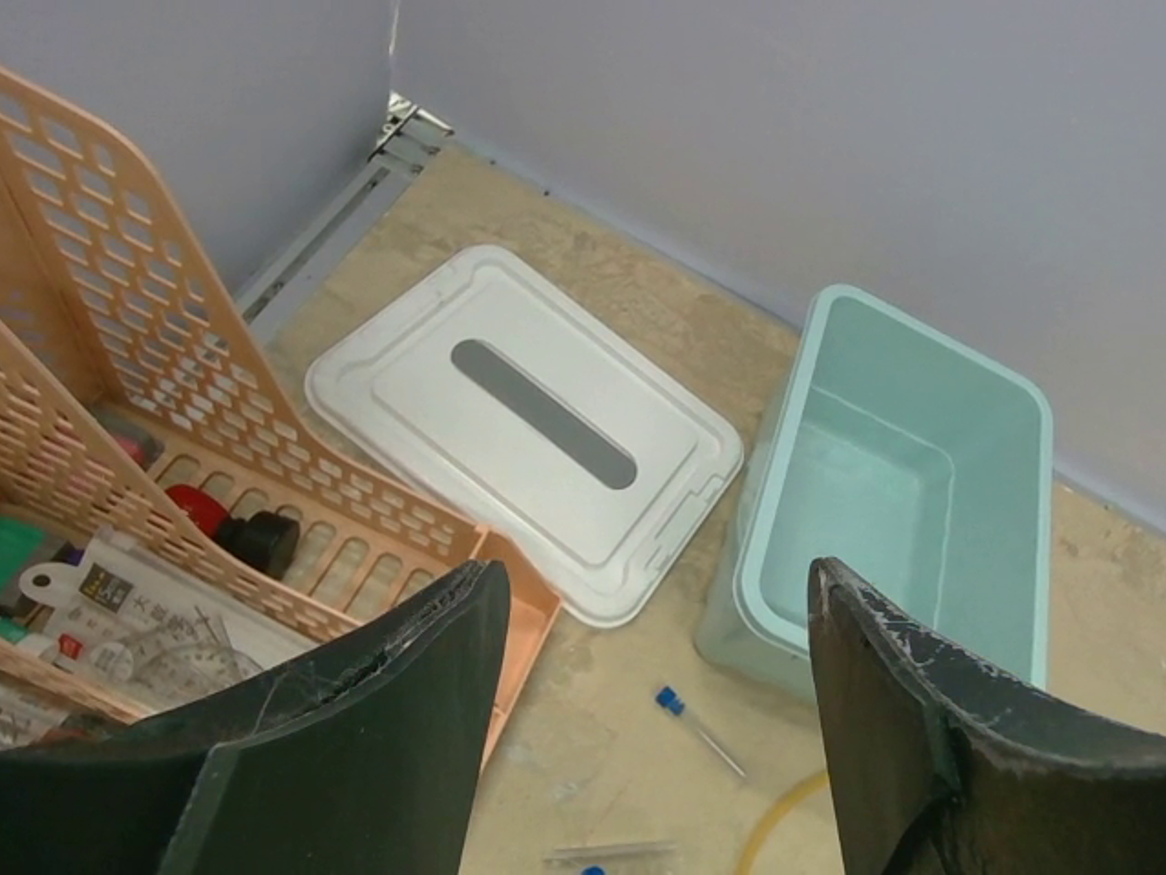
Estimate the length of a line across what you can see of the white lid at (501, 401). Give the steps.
Real span ≈ 28.8 cm
Endpoints: (384, 309), (683, 543)
Span in pixels = √((683 − 384)² + (543 − 309)²) = 380 px
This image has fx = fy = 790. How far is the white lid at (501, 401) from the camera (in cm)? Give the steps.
Depth = focal length × real span ÷ span in pixels = 790 × 28.8 ÷ 380 = 59.9 cm
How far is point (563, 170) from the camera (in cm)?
71.9
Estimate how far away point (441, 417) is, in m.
0.566
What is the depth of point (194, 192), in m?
0.511
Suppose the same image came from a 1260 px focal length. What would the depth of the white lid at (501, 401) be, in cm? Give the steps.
Depth = focal length × real span ÷ span in pixels = 1260 × 28.8 ÷ 380 = 95.5 cm
